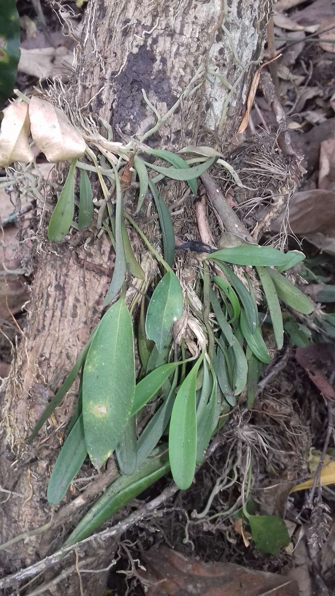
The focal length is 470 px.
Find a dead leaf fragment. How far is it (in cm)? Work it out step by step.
Position in the image: (54, 132)
Edge pixels: (30, 99), (74, 158)
Span in the image = √((74 − 30)² + (158 − 99)²) = 74 px
True span ≈ 4.2 cm
Distance = focal length × true span / span in the image = 470 × 4.2 / 74 = 26.7 cm
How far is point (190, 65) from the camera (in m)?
0.33
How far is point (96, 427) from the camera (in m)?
0.30
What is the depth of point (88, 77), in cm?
33.1
